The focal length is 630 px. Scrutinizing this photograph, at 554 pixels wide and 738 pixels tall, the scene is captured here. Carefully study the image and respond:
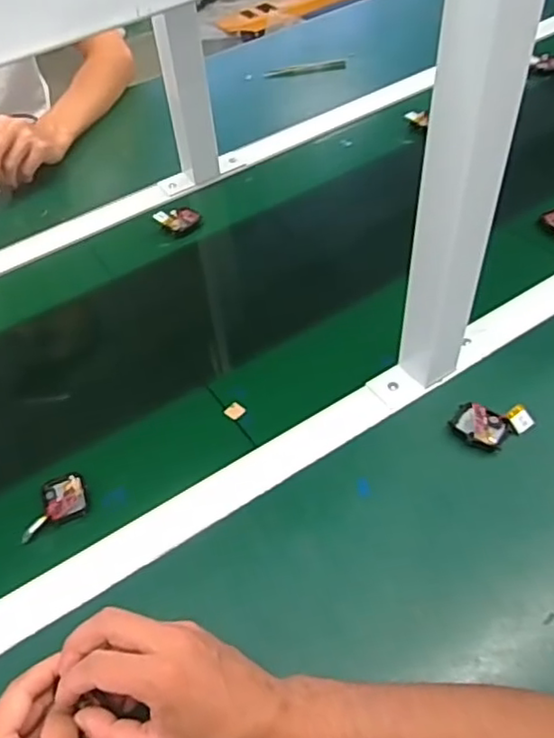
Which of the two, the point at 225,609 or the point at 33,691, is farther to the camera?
the point at 225,609

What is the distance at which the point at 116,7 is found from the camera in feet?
0.917

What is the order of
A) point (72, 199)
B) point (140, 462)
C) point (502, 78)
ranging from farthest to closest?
1. point (72, 199)
2. point (140, 462)
3. point (502, 78)

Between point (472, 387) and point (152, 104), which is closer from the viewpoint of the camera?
point (472, 387)

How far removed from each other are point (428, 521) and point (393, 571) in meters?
0.052

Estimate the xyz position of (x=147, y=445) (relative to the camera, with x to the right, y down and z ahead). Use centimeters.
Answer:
(-11.9, 7.0, 57.0)

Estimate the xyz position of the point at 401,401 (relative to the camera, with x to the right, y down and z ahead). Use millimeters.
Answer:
(113, 31, 579)

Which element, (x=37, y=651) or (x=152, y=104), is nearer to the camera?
(x=37, y=651)

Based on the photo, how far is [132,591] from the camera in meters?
0.472

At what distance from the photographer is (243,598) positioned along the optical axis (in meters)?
0.471

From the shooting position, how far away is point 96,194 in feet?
2.962

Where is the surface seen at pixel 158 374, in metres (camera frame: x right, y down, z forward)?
(-0.257, 0.014, 1.355)

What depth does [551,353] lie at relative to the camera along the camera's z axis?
0.607m

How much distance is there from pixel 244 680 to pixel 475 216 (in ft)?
1.143

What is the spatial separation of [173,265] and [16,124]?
505 mm

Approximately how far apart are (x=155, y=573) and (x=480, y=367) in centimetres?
34.7

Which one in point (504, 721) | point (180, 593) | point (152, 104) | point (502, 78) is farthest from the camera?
point (152, 104)

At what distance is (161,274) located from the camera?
1283 millimetres

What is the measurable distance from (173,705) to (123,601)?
13.8 cm

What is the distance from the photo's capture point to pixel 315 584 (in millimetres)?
473

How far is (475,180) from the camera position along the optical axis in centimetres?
43.3

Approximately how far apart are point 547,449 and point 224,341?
1.944 feet

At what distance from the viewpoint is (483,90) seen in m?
0.385
